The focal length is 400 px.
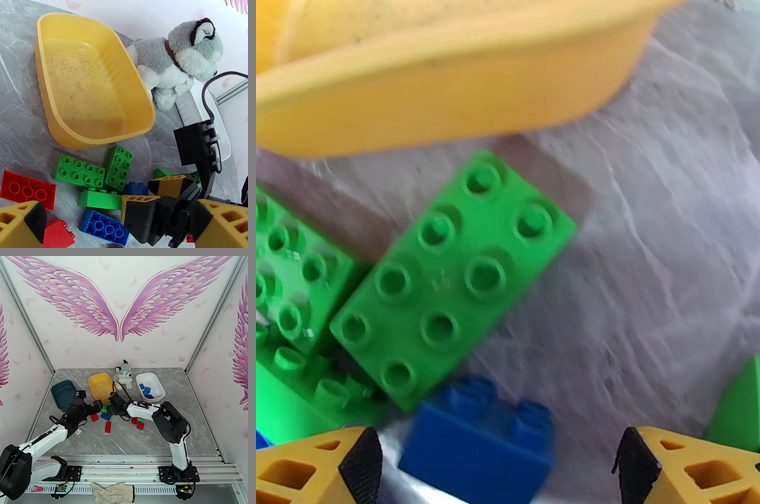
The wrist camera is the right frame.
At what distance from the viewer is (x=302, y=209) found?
0.405 ft

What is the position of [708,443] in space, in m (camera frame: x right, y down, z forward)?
(0.047, 0.044, 0.075)

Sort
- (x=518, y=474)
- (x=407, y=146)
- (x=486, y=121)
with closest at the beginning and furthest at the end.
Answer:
1. (x=518, y=474)
2. (x=486, y=121)
3. (x=407, y=146)

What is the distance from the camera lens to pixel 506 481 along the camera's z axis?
7.6 cm

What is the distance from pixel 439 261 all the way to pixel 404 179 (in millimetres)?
38

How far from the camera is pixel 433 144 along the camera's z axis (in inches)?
4.73

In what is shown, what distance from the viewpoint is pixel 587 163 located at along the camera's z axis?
0.375 feet

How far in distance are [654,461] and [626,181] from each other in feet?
0.249

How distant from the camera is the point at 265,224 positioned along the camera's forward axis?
105 mm

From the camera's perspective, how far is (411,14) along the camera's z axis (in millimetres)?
125

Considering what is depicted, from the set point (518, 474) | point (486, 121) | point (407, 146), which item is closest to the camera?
point (518, 474)

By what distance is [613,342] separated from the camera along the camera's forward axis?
0.107 meters

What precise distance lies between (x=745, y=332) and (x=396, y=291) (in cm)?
10.0

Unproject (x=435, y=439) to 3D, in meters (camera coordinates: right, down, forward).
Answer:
(-0.016, 0.041, 0.079)

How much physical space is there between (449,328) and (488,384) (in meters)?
0.025

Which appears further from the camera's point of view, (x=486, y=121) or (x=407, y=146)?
(x=407, y=146)

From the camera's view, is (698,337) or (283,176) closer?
(698,337)

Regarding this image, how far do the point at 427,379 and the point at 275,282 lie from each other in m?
0.053

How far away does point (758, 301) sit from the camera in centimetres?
10.3

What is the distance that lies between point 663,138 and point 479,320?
77 millimetres

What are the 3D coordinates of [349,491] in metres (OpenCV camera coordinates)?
(-0.032, 0.049, 0.065)

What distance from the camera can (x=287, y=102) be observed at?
0.062 meters

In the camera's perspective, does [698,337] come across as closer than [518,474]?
No
